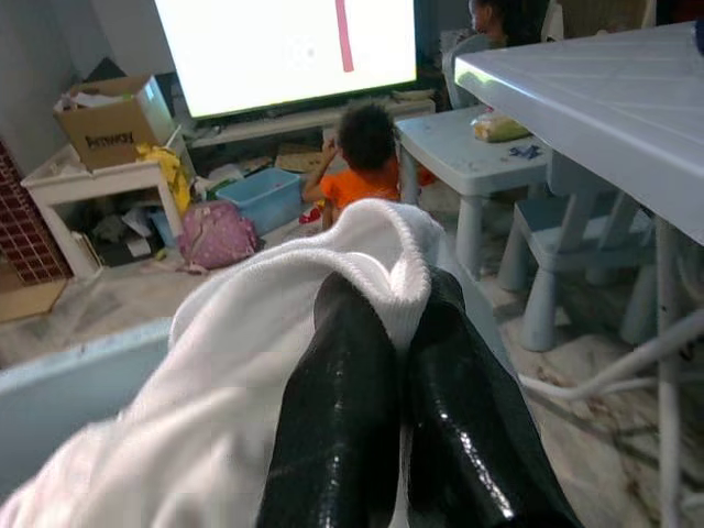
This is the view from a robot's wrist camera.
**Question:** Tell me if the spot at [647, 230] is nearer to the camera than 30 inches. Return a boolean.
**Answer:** false

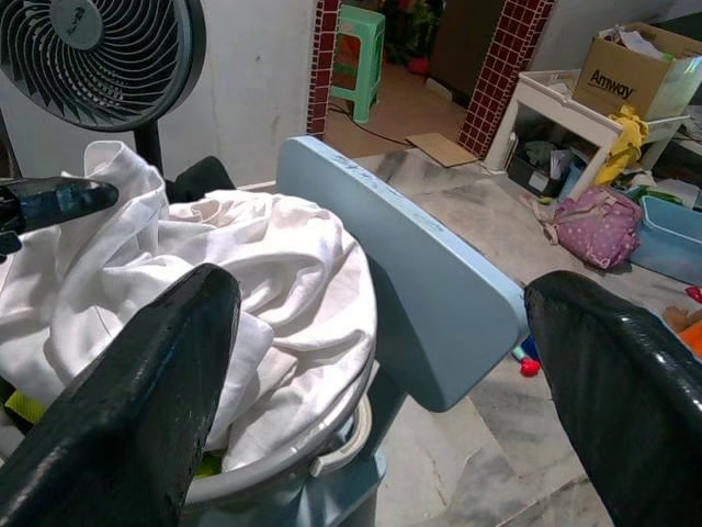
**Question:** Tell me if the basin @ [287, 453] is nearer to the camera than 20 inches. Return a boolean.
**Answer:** true

